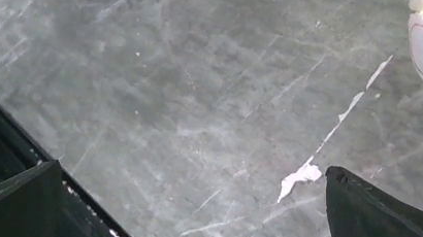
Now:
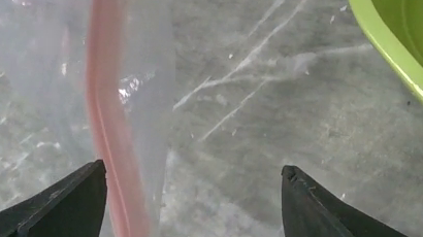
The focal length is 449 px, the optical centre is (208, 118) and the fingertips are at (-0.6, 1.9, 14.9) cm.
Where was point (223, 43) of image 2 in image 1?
out of view
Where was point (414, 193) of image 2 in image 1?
[378, 17]
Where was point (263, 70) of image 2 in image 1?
out of view
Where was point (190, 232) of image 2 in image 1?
[183, 62]
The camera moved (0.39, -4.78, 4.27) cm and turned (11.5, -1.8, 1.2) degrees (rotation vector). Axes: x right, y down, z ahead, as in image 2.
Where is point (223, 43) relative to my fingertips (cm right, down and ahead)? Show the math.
Same point in image 1: out of view, so can't triangulate
Estimated depth ≈ 29.6 cm
Right of the camera = (x − centre x) × depth / focal length = (223 − 208) × 29.6 / 449 = 1.0 cm
Down from the camera = (y − centre y) × depth / focal length = (43 − 118) × 29.6 / 449 = -4.9 cm
From the fingertips = (right, down, depth) − fingertips = (1.0, -4.9, 29.6) − (-0.6, 1.9, 14.9) = (1.6, -6.8, 14.7) cm
Between the fingers? no
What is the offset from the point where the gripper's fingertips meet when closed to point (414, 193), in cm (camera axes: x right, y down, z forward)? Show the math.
Same point in image 1: (378, 17)
Lens distortion: small
Without the rotation = (378, 17) rotated by (-11.5, 1.8, -1.2) degrees = (389, 105)
Parallax in y = 105 − 193 = -88 px
Pixels from centre = 105 − 118 = -13 px
Depth = (focal length × move down − pixels from centre × move ahead) / parallax = (449 × (-4.78) − (-13) × 4.27) / (-88) = (-2146.22 − (-55.51)) / (-88) = -2090.71 / (-88) = 23.8 cm
Right of the camera = (x − centre x) × depth / focal length = (414 − 208) × 23.8 / 449 = 10.9 cm
Down from the camera = (y − centre y) × depth / focal length = (193 − 118) × 23.8 / 449 = 4.0 cm
From the fingertips = (right, down, depth) − fingertips = (10.9, 4.0, 23.8) − (-0.6, 1.9, 14.9) = (11.5, 2.1, 8.9) cm
Between the fingers? no
